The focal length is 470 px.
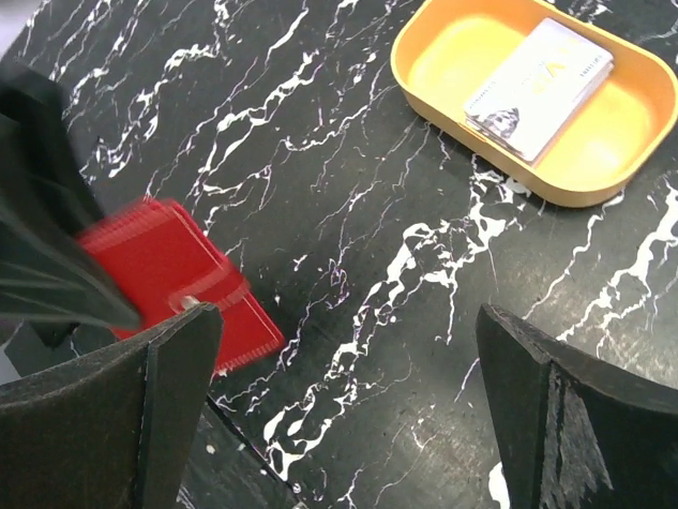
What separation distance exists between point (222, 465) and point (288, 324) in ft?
0.402

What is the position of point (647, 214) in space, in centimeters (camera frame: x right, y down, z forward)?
(20.2, -2.6, 28.9)

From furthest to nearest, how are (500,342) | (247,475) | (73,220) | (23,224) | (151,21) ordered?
(151,21) > (247,475) > (73,220) > (23,224) > (500,342)

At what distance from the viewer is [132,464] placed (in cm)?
9.5

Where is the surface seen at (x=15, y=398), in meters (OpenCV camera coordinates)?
(-0.052, 0.023, 0.078)

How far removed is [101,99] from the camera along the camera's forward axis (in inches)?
20.25

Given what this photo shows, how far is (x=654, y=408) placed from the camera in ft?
0.187

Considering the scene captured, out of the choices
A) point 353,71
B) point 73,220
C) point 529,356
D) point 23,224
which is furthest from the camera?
point 353,71

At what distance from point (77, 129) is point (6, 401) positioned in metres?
0.523

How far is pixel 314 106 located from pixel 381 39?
8.1cm

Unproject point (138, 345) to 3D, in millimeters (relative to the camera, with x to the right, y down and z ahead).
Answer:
(-45, 20, 107)

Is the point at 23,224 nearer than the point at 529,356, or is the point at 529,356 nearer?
the point at 529,356

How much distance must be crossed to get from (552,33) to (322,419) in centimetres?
31.5

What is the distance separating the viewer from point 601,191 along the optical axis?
0.886 feet

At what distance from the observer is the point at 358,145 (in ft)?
1.255

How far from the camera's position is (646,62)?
27.2 centimetres

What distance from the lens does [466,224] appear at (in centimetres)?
33.4

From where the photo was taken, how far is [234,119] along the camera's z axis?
438 mm

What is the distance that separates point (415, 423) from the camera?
318 mm

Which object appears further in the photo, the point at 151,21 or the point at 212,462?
the point at 151,21

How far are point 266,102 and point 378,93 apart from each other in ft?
0.354

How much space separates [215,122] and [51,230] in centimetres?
26.3

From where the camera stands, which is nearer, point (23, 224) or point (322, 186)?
point (23, 224)
